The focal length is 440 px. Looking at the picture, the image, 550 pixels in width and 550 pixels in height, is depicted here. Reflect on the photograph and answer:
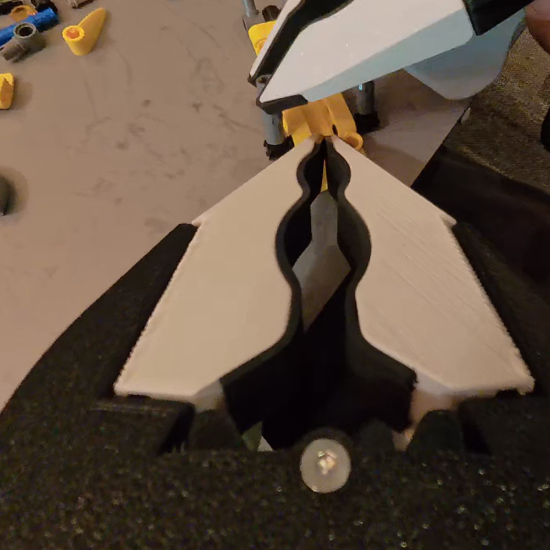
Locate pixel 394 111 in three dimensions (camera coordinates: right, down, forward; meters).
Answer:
(0.048, -0.066, 0.160)

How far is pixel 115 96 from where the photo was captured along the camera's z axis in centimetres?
16.0

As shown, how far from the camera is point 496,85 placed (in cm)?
97.1

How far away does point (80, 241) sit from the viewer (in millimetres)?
150

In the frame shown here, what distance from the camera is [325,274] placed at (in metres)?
0.148

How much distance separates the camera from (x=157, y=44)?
0.165 meters

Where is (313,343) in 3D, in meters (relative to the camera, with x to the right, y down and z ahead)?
(0.014, 0.019, 0.148)

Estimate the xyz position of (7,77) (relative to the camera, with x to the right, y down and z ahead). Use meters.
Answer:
(-0.094, -0.073, 0.158)

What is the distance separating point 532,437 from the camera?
6.0 cm

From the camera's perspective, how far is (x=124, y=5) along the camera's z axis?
0.168 metres

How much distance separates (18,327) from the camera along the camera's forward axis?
146 mm

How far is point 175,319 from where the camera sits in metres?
0.080
